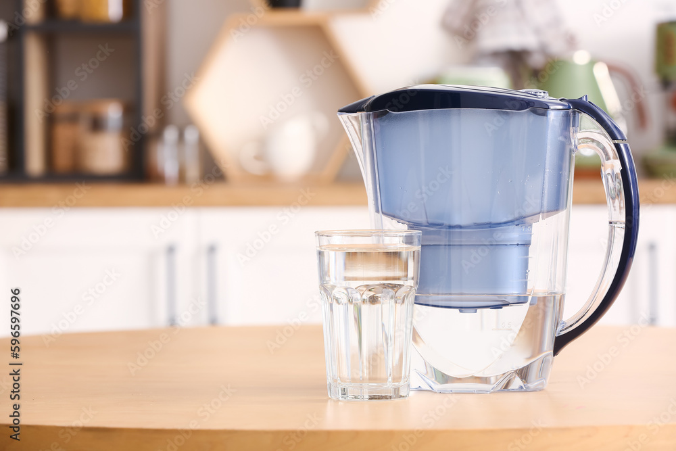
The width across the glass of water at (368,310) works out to 3 in.
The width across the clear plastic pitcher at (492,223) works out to 10 in.
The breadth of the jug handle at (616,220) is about 1 in.
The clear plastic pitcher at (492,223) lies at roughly 37 in from the camera.
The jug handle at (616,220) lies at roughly 37 in from the camera.
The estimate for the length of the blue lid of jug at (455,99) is 8 in.
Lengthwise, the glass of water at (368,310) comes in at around 5 in.
